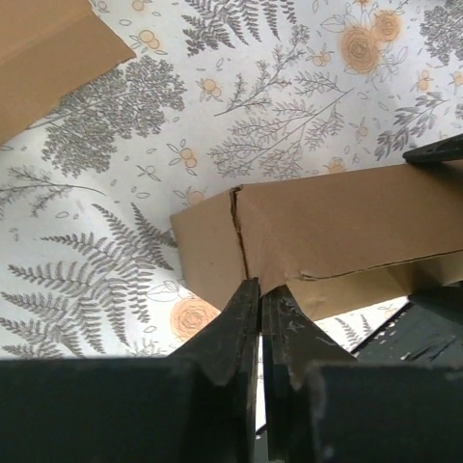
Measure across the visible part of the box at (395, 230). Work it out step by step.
Actual span ≈ 5.9 cm
Endpoints: (387, 167), (404, 294)
Apparent span = √((404 − 387)² + (294 − 167)²) = 128 px
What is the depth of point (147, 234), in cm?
32.5
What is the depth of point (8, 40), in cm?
27.6
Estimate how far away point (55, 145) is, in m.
0.302
